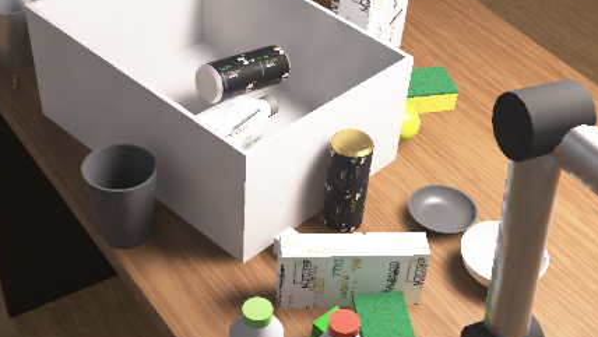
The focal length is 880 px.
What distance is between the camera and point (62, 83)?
1.19 m

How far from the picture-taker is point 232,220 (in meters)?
1.05

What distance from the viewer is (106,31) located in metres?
1.28

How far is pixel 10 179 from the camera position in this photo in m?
1.67

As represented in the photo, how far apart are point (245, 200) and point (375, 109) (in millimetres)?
231

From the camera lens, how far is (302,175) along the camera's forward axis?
1.08 meters

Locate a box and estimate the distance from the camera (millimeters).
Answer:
(349,267), 989 millimeters

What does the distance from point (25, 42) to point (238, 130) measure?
0.37m

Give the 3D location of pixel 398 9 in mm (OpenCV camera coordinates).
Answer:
(158, -249, 1396)

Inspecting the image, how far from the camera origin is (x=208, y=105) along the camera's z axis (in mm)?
1313

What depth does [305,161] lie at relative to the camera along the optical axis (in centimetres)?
106.8

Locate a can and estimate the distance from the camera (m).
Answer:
(242, 73), 1.190 m

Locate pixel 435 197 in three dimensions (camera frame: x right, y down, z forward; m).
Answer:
(0.185, 0.039, 1.182)

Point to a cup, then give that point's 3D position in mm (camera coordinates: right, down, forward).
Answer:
[9, 25], at (-406, -199, 1295)

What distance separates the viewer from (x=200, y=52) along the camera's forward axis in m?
1.42

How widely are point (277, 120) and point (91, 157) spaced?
327 millimetres

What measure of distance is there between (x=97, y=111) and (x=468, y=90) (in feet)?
1.91
